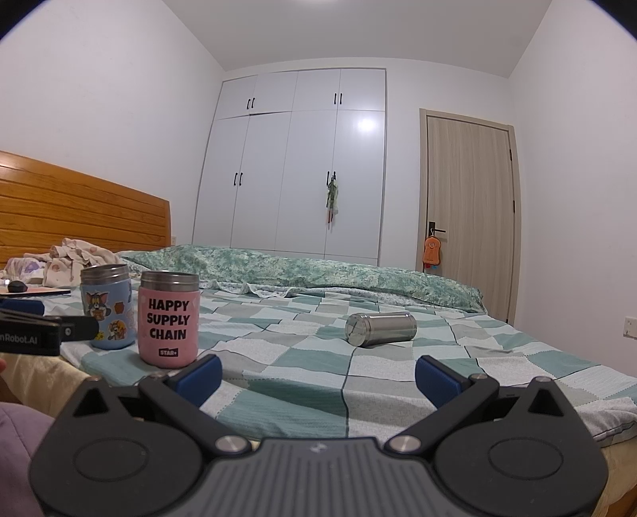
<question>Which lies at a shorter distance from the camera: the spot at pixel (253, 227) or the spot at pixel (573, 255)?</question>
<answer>the spot at pixel (573, 255)</answer>
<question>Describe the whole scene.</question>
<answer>A bed with a checked green, grey and white sheet fills the middle of a white-walled bedroom, with a green patterned cover across its far side and a wooden headboard on the left. A blue container and a pink container stand near the front left, and a plain metal one lies on its side on the bed. Behind the bed are a tall white wardrobe and a closed wooden door, and dark gripper parts show in the foreground.</answer>
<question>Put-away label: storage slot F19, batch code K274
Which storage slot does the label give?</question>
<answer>The label gives storage slot F19.</answer>
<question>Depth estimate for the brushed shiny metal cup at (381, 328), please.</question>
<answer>about 1.8ft</answer>
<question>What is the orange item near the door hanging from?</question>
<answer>The orange item is hanging from the door handle.</answer>
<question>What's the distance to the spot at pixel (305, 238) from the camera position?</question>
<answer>about 8.1ft</answer>
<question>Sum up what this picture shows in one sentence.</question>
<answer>It shows a bedroom seen from behind a dark gripper, with a few containers on a checked bed and a white wardrobe and wooden door in the background.</answer>
